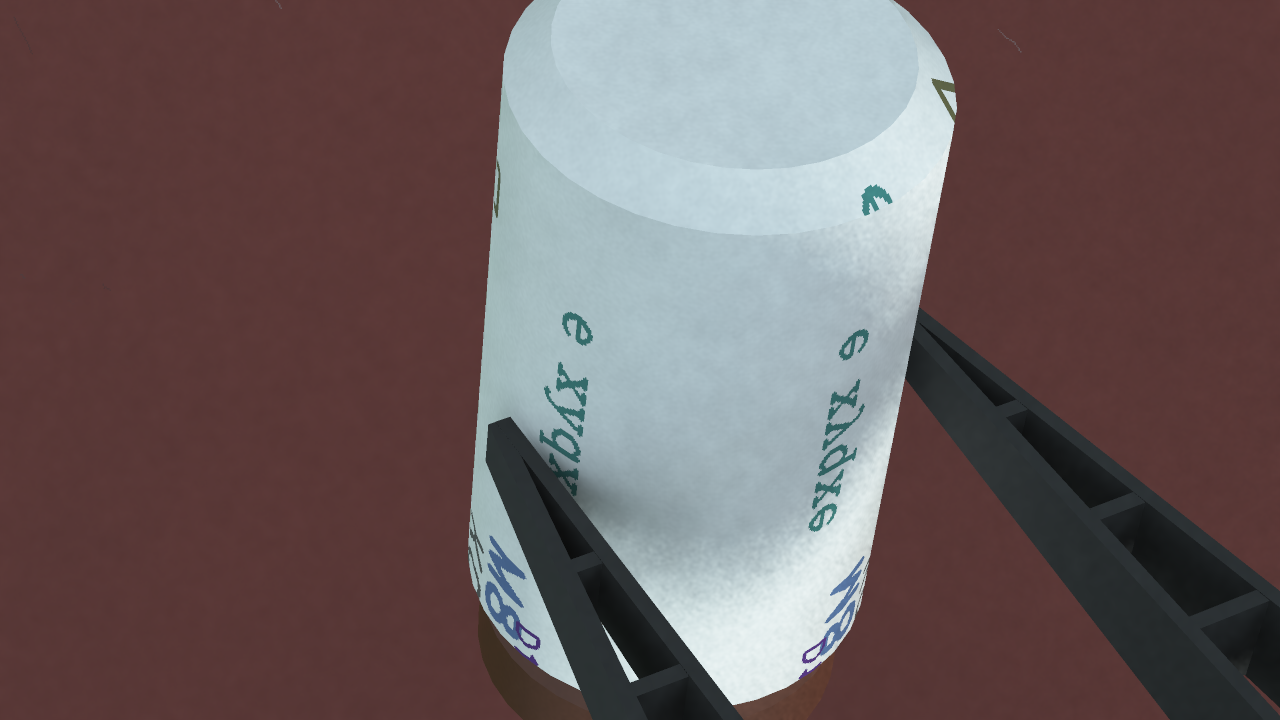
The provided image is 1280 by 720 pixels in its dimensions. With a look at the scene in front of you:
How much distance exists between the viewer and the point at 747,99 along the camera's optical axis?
17.76 inches

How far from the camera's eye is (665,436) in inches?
18.42

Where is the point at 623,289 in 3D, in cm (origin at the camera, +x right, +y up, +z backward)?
(-0.2, 0.9, -45.2)

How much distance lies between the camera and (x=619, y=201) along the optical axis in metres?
0.443

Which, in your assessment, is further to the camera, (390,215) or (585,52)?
(390,215)

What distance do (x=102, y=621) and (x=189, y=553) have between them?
0.025m

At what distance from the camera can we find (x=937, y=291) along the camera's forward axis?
79.6 cm

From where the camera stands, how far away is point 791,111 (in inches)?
17.72

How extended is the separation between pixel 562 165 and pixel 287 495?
35.3 centimetres

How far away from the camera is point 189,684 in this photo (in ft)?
2.559

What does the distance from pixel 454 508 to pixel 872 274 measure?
342 millimetres

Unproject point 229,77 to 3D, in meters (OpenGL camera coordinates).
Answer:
(-0.097, 0.066, -0.806)

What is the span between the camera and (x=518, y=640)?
51.2 cm

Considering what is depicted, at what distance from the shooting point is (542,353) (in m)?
0.470

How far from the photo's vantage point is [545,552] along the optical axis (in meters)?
0.468

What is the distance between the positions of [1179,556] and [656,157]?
0.098m

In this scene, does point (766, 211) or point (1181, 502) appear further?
point (1181, 502)

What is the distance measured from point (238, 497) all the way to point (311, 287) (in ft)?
0.170

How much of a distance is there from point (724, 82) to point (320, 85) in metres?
0.364

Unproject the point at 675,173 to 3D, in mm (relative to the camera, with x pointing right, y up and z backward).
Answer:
(5, 24, -442)
